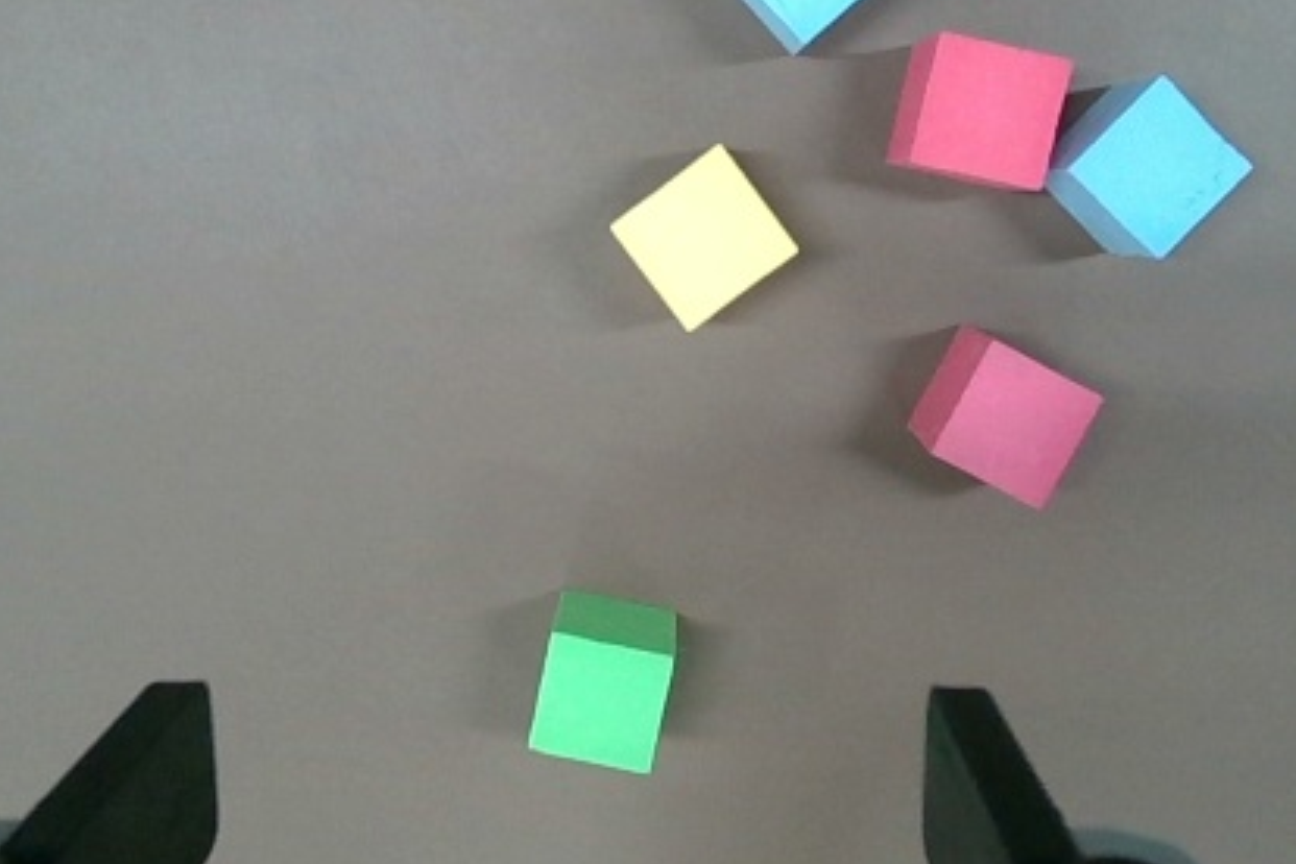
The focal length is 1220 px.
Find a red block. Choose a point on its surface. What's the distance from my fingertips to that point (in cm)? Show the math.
Where the fingertips would meet: at (569, 766), depth ≈ 16.4 cm
Red block: at (981, 104), depth ≈ 54.0 cm
Forward = object depth - fingertip depth = 54.0 - 16.4 = 37.6 cm
Right of the fingertips ≈ 16.0 cm
Down from the fingertips ≈ -15.3 cm
Straight-line distance = √(forward² + right² + down²) = √(37.6² + 16.0² + (-15.3)²) = 43.6 cm
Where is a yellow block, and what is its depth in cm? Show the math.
Pixel: (702, 239)
Opposite edges: (648, 280), (758, 198)
Apparent size = √((758 - 648)² + (280 - 198)²) = 137 px
Actual size ≈ 6.2 cm
Depth = focal length × actual size / apparent size = 1220 × 6.2 / 137 = 55.2 cm
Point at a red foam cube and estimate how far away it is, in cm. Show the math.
Pixel: (1000, 417)
Opposite edges: (934, 380), (1072, 454)
Apparent size = √((1072 - 934)² + (454 - 380)²) = 157 px
Actual size ≈ 7.1 cm
Depth = focal length × actual size / apparent size = 1220 × 7.1 / 157 = 55.2 cm
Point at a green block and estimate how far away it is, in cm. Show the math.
Pixel: (612, 655)
Opposite edges: (588, 762), (622, 603)
Apparent size = √((622 - 588)² + (762 - 603)²) = 163 px
Actual size ≈ 7.7 cm
Depth = focal length × actual size / apparent size = 1220 × 7.7 / 163 = 57.6 cm
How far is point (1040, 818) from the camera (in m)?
0.119
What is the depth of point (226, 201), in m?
0.608
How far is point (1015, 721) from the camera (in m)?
0.635
